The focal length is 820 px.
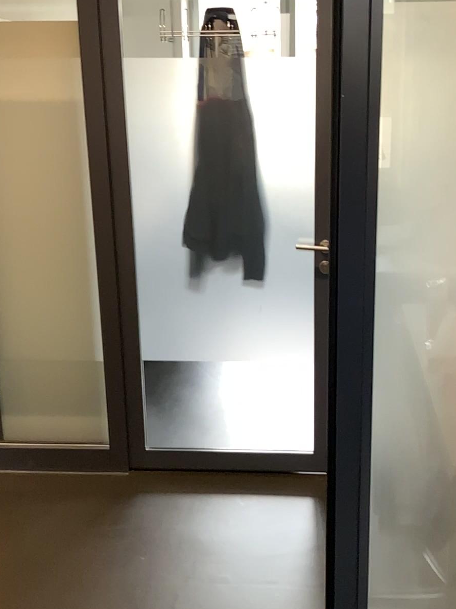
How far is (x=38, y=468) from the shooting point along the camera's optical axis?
3699 mm

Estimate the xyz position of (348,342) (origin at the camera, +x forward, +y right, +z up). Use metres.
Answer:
(1.42, 0.21, -0.07)

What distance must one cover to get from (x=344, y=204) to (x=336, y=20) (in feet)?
0.95

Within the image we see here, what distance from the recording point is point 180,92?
326cm

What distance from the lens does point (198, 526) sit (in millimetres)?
3153

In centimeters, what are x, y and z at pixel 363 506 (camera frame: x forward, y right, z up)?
(154, 26, -39)

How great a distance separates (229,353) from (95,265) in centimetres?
68

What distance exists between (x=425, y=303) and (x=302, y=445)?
2.27 meters

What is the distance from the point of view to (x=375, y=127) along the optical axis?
135 centimetres

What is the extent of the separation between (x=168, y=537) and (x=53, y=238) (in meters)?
1.35

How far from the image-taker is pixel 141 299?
3465 millimetres

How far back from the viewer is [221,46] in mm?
3192

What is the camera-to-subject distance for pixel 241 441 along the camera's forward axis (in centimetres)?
379

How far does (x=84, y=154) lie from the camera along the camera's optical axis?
340 centimetres

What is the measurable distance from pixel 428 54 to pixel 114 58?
2114mm

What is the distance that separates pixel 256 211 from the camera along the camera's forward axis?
11.0ft

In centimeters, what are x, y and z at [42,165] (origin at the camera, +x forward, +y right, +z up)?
(346, -77, 57)
